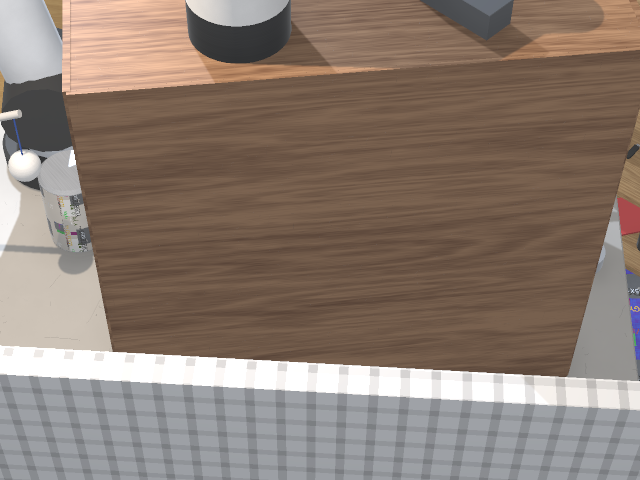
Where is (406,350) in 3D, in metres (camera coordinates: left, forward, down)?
(-0.092, 1.382, 0.118)

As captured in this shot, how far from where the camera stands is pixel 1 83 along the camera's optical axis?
2.002m

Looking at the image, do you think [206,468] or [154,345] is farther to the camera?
[154,345]

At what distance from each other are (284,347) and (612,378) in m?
0.387

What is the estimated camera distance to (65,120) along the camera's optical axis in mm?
1563

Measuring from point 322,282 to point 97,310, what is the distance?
1.187ft

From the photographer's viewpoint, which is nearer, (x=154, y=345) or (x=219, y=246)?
(x=219, y=246)

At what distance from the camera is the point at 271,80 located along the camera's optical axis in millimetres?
1065

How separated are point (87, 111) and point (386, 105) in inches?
9.88

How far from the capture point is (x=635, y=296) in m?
2.586

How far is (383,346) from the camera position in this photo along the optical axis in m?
1.371

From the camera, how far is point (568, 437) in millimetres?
756

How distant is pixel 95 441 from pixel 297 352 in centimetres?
57.9

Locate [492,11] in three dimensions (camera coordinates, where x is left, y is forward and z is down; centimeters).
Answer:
(-14.4, 108.0, -19.1)

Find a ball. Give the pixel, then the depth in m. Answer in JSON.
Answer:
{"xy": [24, 165], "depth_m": 1.383}

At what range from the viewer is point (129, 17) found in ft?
3.650

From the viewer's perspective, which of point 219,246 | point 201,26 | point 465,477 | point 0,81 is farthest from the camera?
point 0,81

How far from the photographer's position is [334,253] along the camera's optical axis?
4.081 ft
